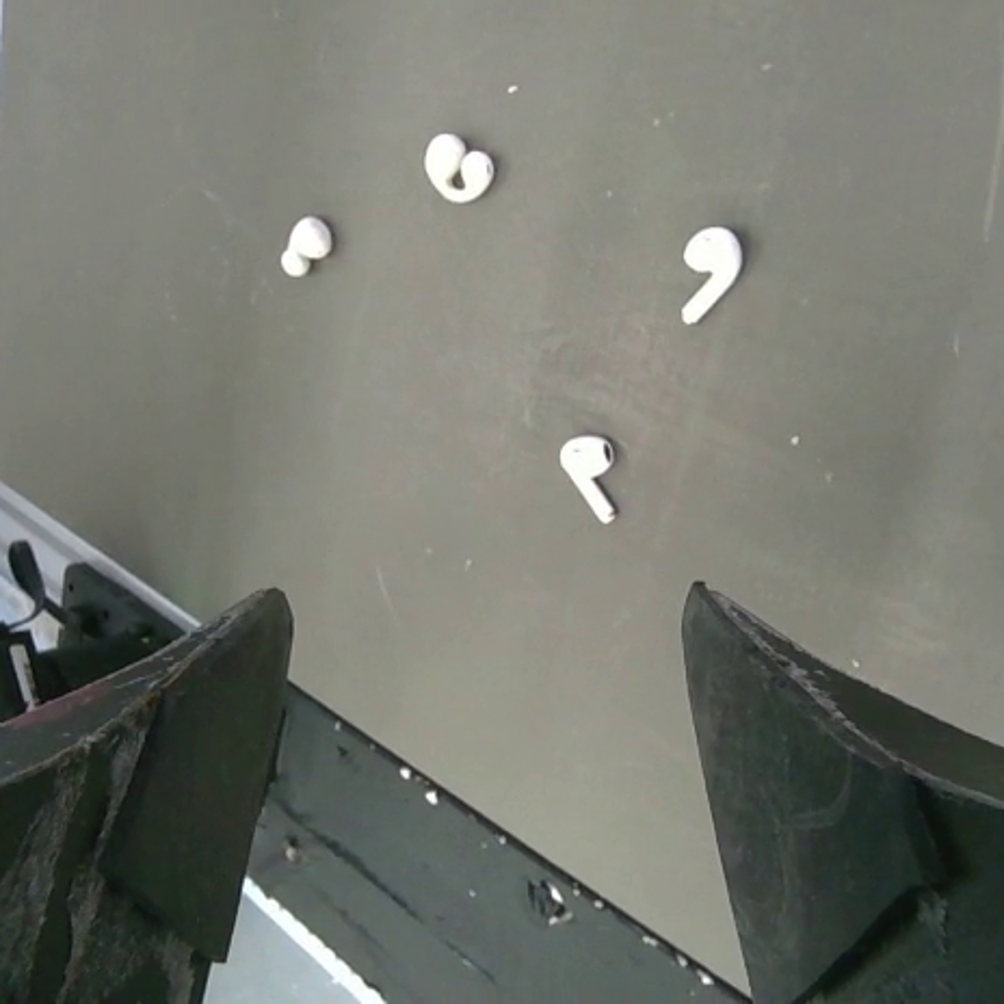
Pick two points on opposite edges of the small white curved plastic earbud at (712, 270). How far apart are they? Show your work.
True size ≈ 2.5 cm
Endpoints: (712, 307), (714, 229)
Size in the image = sqrt((714 - 712)^2 + (307 - 229)^2) = 78 px
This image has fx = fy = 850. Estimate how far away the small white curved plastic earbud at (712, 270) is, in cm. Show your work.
Distance from the camera = focal length * true size / size in the image = 850 * 2.5 / 78 = 27.2 cm
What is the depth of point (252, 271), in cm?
41.2
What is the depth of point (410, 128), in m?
0.348
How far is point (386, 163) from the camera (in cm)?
35.7
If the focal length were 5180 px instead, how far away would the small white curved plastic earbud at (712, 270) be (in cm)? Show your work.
Distance from the camera = focal length * true size / size in the image = 5180 * 2.5 / 78 = 166.0 cm
